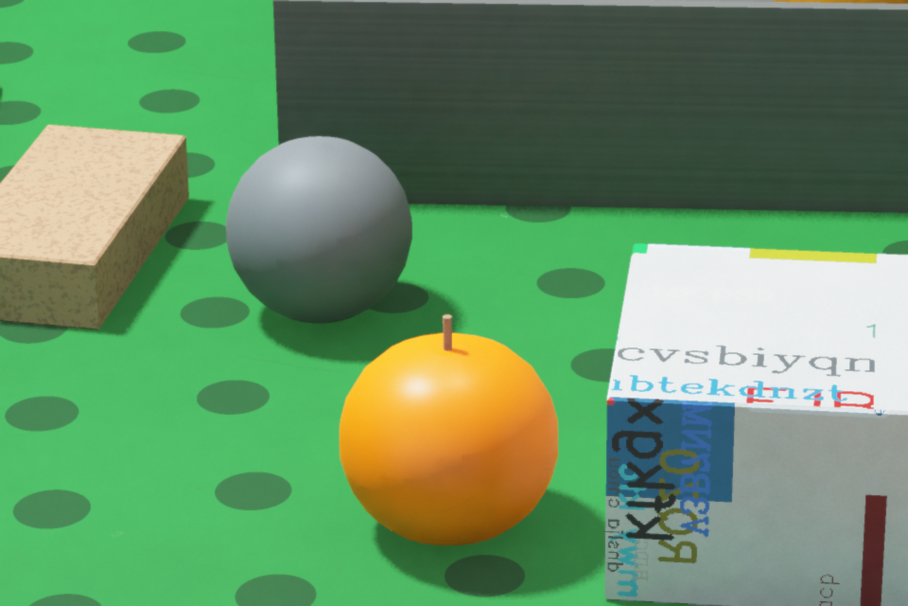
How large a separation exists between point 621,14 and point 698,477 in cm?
26.2

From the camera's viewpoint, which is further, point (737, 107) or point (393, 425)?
point (737, 107)

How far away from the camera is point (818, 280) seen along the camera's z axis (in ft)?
3.115

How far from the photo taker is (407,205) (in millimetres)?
1057

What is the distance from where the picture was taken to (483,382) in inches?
36.14

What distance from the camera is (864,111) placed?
1124mm

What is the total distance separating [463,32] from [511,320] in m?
0.111

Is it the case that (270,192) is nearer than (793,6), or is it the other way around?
(270,192)

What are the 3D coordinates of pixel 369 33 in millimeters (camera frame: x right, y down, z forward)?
(-29, -91, 1123)

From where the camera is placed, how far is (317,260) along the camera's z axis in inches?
40.73

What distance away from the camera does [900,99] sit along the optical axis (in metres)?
1.121

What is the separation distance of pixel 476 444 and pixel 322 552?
0.205ft

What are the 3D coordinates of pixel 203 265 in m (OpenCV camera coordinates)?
(-0.084, -0.013, 1.109)

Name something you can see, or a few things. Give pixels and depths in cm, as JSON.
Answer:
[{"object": "ball", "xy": [319, 229], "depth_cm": 103.3}]

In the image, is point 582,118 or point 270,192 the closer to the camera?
point 270,192

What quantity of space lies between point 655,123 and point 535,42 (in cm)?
5.0

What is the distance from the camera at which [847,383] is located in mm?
893

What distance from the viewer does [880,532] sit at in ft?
2.940
